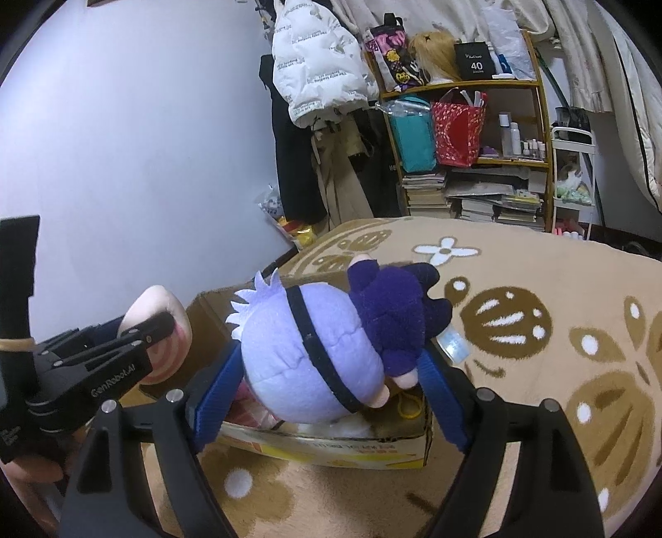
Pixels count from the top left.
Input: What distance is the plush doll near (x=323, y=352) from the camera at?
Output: Approx. 9.3 centimeters.
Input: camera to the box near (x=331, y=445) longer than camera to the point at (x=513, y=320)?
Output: No.
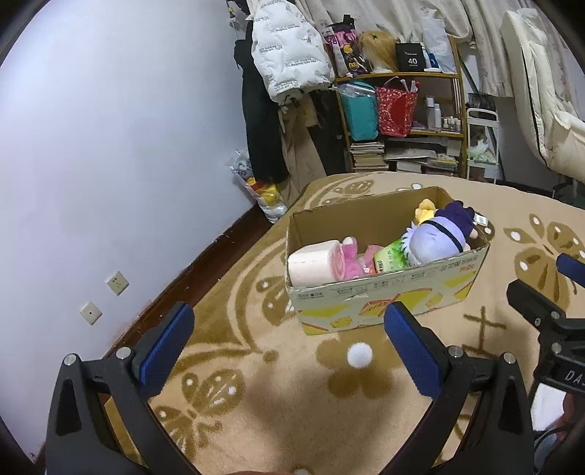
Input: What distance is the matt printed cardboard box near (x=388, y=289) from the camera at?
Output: Approx. 21.7 centimeters.
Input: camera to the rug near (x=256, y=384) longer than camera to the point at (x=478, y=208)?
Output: No.
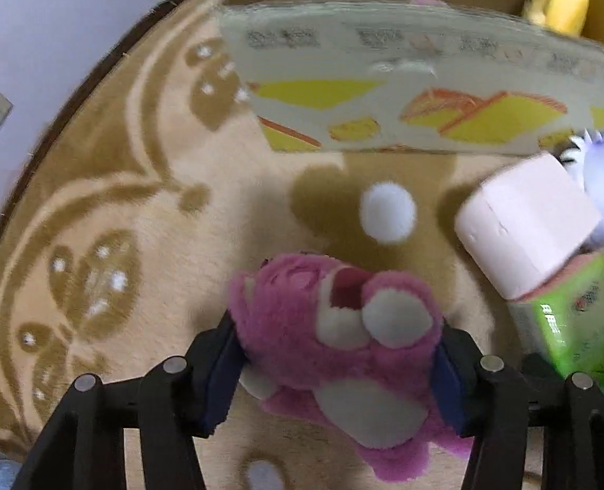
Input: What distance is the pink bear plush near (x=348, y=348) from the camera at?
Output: Approx. 9.1 centimeters.
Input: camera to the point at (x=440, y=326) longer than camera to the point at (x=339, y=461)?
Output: No.
